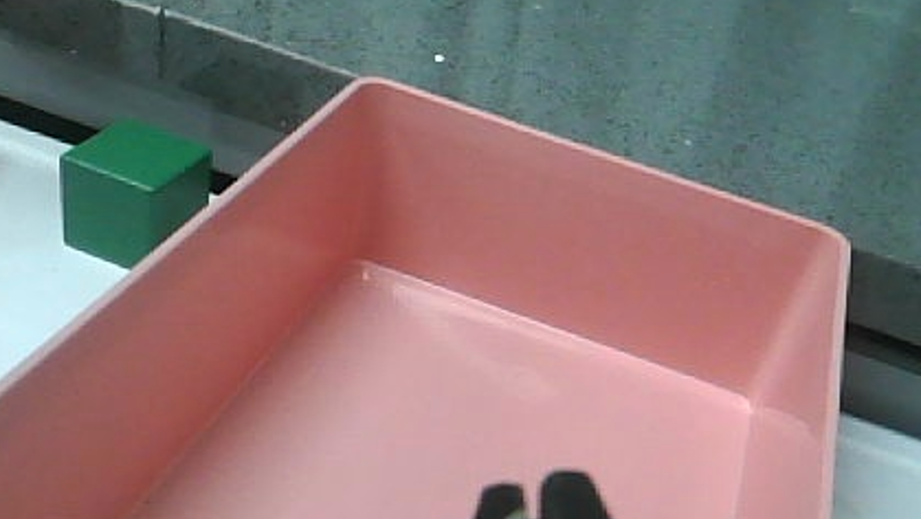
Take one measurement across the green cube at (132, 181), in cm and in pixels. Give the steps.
Real size: about 6.7 cm
Edge pixels: (107, 257), (151, 126)
Size in pixels = sqrt((151 - 107)^2 + (257 - 126)^2) = 138 px
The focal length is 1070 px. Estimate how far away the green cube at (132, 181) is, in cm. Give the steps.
Depth = focal length * real size / size in pixels = 1070 * 6.7 / 138 = 51.9 cm
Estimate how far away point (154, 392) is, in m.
0.38
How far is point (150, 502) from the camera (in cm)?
39.4
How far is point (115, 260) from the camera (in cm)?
50.8
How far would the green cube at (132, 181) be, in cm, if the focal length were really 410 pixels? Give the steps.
Depth = focal length * real size / size in pixels = 410 * 6.7 / 138 = 19.9 cm
